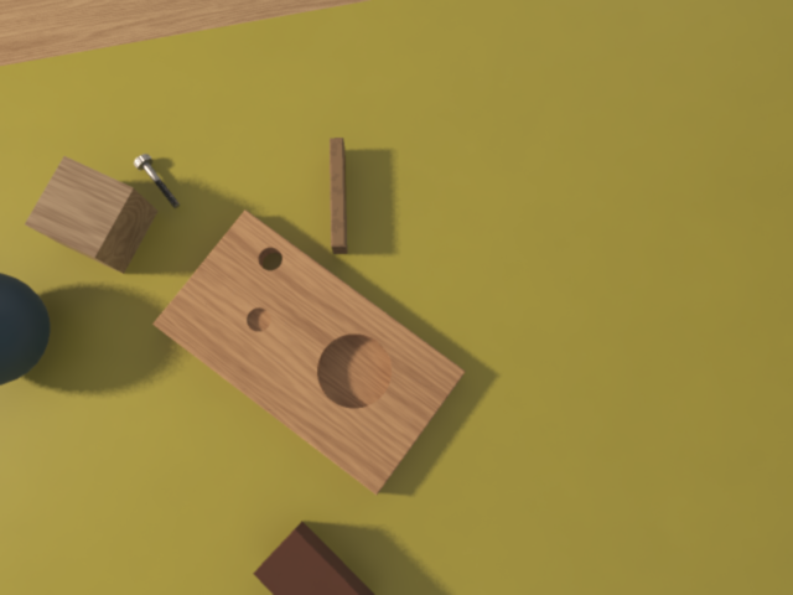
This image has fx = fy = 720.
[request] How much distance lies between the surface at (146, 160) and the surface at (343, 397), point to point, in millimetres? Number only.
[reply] 166
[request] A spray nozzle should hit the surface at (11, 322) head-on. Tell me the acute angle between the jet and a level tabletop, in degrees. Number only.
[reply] 40
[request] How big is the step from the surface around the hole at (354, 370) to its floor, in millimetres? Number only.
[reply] 11
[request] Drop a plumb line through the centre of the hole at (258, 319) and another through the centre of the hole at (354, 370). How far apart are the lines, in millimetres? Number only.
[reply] 56
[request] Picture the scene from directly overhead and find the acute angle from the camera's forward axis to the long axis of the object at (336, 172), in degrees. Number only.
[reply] 6
